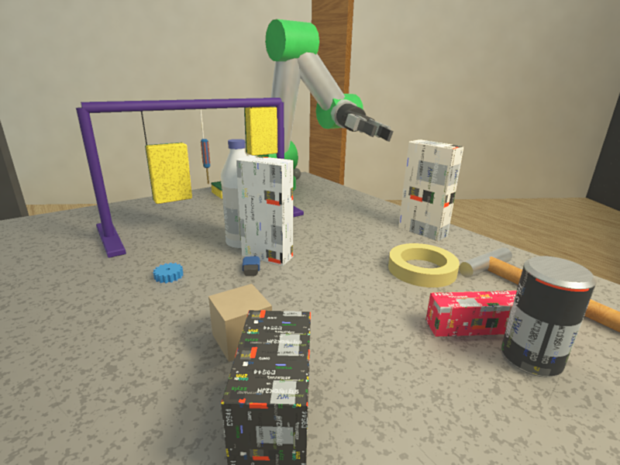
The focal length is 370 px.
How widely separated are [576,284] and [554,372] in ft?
0.363

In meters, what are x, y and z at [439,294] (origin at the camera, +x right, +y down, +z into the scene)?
(0.169, 0.081, 0.486)

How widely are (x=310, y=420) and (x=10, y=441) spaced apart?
0.270 metres

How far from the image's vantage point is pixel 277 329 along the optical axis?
0.361 m

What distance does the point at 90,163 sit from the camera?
0.655 metres

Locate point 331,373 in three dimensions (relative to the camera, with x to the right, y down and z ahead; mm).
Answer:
(24, 158, 414)

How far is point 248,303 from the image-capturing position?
0.438 m

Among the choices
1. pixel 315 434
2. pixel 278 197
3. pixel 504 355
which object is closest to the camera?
pixel 315 434

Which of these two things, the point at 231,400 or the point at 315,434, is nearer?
the point at 231,400

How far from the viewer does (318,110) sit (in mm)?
976

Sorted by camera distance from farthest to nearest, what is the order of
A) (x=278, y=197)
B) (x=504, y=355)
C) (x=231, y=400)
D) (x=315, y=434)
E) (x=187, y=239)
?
1. (x=187, y=239)
2. (x=278, y=197)
3. (x=504, y=355)
4. (x=315, y=434)
5. (x=231, y=400)

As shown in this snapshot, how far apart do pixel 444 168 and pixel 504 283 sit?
23.2 cm

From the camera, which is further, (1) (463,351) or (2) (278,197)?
(2) (278,197)

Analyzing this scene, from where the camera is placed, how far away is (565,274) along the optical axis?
15.02 inches

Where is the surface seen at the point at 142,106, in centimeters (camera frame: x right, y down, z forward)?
(-30.1, -22.7, 66.8)

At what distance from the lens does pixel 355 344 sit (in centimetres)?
46.0

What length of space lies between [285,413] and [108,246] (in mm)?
533

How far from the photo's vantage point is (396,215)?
2.900ft

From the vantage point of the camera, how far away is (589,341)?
0.473 metres

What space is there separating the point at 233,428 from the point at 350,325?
9.27 inches

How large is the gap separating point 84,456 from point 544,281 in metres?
0.460

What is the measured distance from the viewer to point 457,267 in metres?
0.597

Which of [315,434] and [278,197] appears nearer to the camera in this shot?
[315,434]
